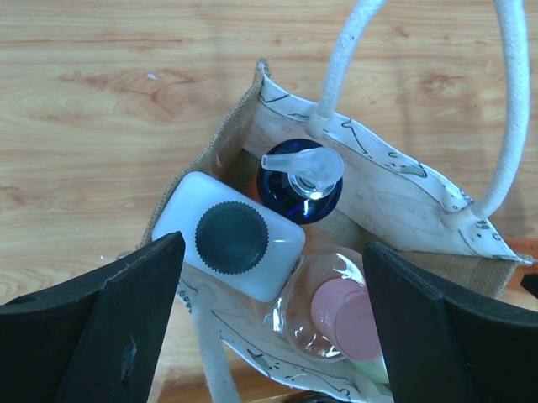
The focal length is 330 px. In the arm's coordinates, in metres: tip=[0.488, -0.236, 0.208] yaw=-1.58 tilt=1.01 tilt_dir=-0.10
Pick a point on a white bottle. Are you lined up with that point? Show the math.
White bottle: pixel (244, 243)
Where the gripper would land if lowered vertically: (270, 245)
Gap right in the picture ≈ -0.013 m
Gap up in the picture ≈ 0.000 m
Picture right, in the arm's axes = (cos(yaw), sin(yaw)) = (cos(-1.58), sin(-1.58)) = (-0.009, -1.000)
Picture up, in the arm's axes = (-sin(yaw), cos(yaw)) = (1.000, -0.009)
Move = gap right × picture right + gap up × picture up = -0.013 × (-0.009, -1.000) + 0.000 × (1.000, -0.009) = (0.000, 0.013) m
Target = tip + move = (0.488, -0.236) + (0.000, 0.013) = (0.488, -0.223) m
Distance to move = √(0.000² + 0.013²) = 0.013 m
Lined up (within 0.02 m)? 0.013 < 0.02, so yes
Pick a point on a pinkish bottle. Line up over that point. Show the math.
Pinkish bottle: pixel (322, 312)
Where the gripper would land if lowered vertically: (270, 245)
Gap right in the picture ≈ 0.023 m
Gap up in the picture ≈ -0.030 m
Picture right, in the arm's axes = (cos(yaw), sin(yaw)) = (cos(-1.58), sin(-1.58)) = (-0.009, -1.000)
Picture up, in the arm's axes = (-sin(yaw), cos(yaw)) = (1.000, -0.009)
Move = gap right × picture right + gap up × picture up = 0.023 × (-0.009, -1.000) + (-0.030) × (1.000, -0.009) = (-0.030, -0.023) m
Target = tip + move = (0.488, -0.236) + (-0.030, -0.023) = (0.458, -0.259) m
Distance to move = √((-0.030)² + (-0.023)²) = 0.038 m
Lined up already (within 0.02 m)? 0.038 ≥ 0.02, so no
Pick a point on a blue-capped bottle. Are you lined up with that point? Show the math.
Blue-capped bottle: pixel (299, 180)
Where the gripper would land if lowered vertically: (270, 245)
Gap right in the picture ≈ 0.016 m
Gap up in the picture ≈ 0.034 m
Picture right, in the arm's axes = (cos(yaw), sin(yaw)) = (cos(-1.58), sin(-1.58)) = (-0.009, -1.000)
Picture up, in the arm's axes = (-sin(yaw), cos(yaw)) = (1.000, -0.009)
Move = gap right × picture right + gap up × picture up = 0.016 × (-0.009, -1.000) + 0.034 × (1.000, -0.009) = (0.034, -0.016) m
Target = tip + move = (0.488, -0.236) + (0.034, -0.016) = (0.522, -0.252) m
Distance to move = √(0.034² + (-0.016)²) = 0.038 m
Lined up (within 0.02 m)? 0.038 ≥ 0.02, so no
